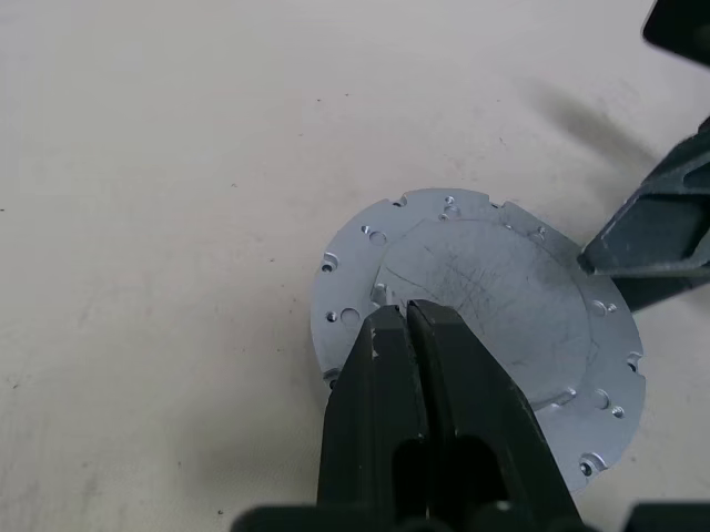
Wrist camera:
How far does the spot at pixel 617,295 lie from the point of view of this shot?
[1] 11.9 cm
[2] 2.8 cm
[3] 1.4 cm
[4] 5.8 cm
[1] 11.9 cm
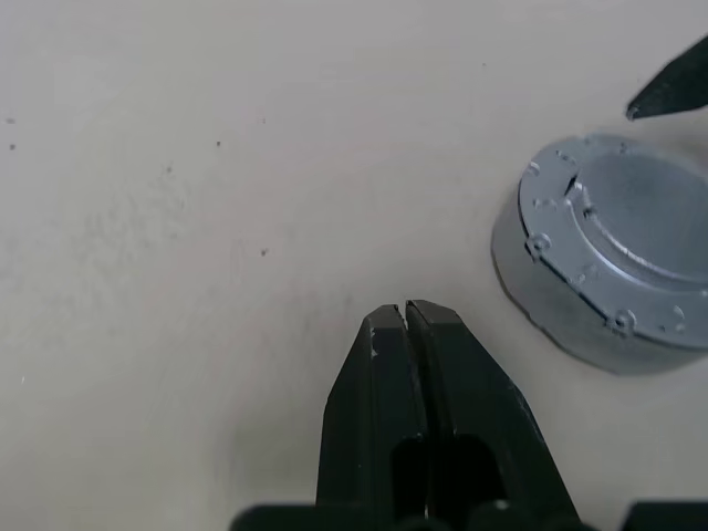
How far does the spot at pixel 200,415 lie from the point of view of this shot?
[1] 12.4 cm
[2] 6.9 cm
[1] 12.4 cm
